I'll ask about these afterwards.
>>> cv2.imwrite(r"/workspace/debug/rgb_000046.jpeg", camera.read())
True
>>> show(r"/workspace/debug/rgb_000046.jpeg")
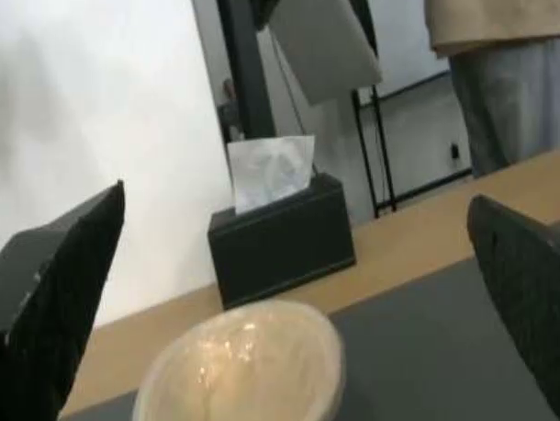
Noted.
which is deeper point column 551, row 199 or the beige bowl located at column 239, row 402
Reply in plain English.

That would be point column 551, row 199.

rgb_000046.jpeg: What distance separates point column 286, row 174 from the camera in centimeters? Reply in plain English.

About 65.7 cm.

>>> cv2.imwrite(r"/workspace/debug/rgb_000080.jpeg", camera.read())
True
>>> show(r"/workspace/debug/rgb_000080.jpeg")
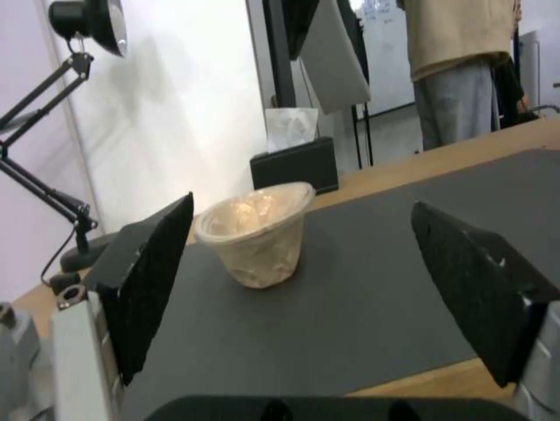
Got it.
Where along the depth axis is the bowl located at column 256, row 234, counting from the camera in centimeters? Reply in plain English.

Approximately 26.3 cm.

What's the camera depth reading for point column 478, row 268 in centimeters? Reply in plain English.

Roughly 8.5 cm from the viewpoint.

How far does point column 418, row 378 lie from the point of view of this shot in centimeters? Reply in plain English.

The camera is 19.0 cm from point column 418, row 378.

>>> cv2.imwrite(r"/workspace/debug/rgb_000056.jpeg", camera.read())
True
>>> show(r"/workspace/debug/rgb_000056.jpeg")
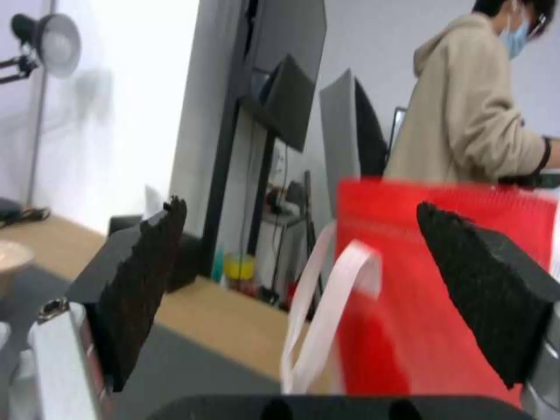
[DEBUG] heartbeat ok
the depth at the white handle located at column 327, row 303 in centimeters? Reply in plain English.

About 20.5 cm.

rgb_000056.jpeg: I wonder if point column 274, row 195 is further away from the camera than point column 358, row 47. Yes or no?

no

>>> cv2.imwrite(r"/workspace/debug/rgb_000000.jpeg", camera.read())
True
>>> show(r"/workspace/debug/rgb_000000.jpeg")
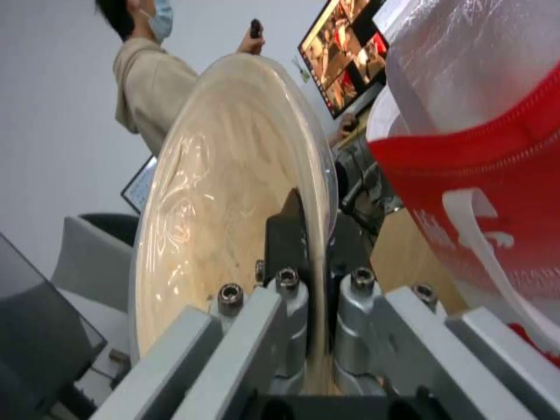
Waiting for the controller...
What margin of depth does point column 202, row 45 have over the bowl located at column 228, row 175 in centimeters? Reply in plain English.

That's about 282.2 cm.

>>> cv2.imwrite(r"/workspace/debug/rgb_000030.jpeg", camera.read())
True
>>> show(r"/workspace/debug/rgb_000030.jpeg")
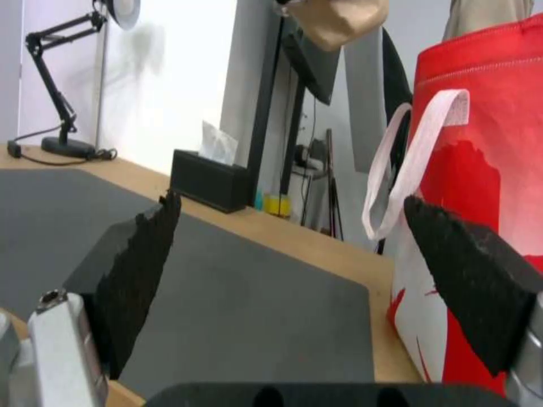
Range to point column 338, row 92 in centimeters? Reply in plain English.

Point column 338, row 92 sits about 293.3 cm away.

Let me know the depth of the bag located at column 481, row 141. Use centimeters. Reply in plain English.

21.5 cm or so.

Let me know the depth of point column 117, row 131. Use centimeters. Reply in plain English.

Somewhere near 106.3 cm.

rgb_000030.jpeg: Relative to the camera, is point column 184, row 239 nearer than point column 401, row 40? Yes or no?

yes

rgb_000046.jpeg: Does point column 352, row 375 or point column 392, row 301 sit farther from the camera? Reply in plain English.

It would be point column 392, row 301.

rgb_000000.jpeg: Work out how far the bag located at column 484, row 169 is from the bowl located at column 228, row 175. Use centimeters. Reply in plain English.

About 16.4 cm, straight-line.

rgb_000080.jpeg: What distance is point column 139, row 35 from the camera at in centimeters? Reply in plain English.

It's about 77.5 cm away.

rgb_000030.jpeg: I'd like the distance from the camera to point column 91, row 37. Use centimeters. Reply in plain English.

Looks like 102.2 cm.

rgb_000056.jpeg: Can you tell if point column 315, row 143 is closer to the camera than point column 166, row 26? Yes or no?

no

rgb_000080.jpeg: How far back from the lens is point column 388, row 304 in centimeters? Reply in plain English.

Somewhere near 25.6 cm.

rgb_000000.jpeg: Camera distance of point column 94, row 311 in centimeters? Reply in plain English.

229.3 cm from the camera.

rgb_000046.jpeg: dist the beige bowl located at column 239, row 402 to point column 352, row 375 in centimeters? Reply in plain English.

I'd say 10.9 cm.

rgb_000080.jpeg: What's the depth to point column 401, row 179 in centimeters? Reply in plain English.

Around 60.0 cm.

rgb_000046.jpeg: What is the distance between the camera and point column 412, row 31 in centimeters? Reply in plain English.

That's 277.9 cm.

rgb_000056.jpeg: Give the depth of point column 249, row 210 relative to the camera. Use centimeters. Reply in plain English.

Looks like 140.0 cm.

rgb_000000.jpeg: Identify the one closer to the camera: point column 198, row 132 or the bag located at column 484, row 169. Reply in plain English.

The bag located at column 484, row 169 is closer to the camera.

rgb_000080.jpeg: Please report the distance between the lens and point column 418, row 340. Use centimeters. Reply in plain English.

21.3 cm or so.

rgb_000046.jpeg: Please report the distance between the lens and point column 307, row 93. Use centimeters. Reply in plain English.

Around 215.5 cm.

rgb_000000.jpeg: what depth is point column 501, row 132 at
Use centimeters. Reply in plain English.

Its depth is about 15.5 cm.

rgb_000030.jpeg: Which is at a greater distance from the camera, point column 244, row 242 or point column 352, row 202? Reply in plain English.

Looks like point column 352, row 202.

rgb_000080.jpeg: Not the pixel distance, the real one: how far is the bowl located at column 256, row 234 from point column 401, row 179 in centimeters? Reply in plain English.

~44.1 cm

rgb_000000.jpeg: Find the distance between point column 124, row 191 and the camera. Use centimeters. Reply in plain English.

Close to 230.2 cm.

